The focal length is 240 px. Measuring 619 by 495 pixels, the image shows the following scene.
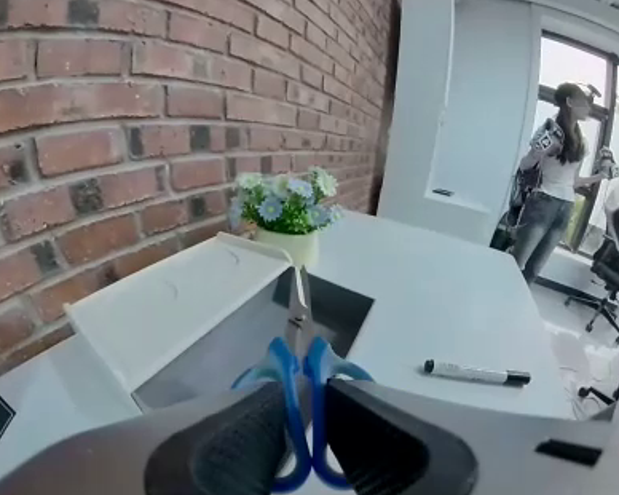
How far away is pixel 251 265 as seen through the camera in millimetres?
305

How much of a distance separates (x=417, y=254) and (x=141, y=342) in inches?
22.08

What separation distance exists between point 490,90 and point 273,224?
252.3 centimetres

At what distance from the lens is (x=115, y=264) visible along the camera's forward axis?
0.291m

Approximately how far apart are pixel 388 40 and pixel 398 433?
157.9 cm

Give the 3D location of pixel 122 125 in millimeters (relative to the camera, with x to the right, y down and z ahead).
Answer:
(-245, -165, 250)

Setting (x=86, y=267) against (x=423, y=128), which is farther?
(x=423, y=128)

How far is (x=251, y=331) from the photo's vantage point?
0.933ft

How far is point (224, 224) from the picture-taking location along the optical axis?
1.539 ft

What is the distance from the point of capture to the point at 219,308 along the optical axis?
224 mm

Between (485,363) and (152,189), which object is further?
(152,189)

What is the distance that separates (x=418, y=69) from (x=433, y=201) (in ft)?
2.274

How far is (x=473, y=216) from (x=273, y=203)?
120.5cm

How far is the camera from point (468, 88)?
5.684ft

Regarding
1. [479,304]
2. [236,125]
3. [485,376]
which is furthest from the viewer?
[236,125]

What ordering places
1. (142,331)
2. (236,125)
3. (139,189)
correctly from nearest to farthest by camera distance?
(142,331) < (139,189) < (236,125)

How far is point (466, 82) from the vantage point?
1.720m

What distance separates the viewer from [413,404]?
0.072m

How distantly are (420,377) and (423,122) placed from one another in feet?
4.111

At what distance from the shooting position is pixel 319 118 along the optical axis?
2.252 ft

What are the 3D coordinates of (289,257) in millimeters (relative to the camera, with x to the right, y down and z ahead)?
(-27, 14, 325)

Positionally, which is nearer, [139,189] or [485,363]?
[485,363]

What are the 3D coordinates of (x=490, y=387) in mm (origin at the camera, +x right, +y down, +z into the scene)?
(220, 165, 226)
